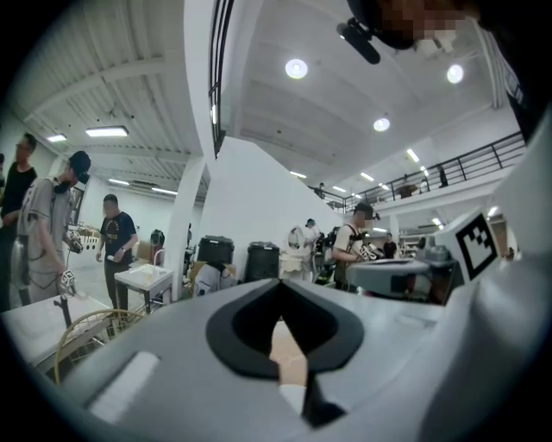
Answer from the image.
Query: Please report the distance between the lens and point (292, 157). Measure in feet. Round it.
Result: 23 feet
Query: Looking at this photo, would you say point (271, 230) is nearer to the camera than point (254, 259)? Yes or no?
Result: No
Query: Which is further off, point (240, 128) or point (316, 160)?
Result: Point (316, 160)
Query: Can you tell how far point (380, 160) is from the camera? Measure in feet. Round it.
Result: 18 feet
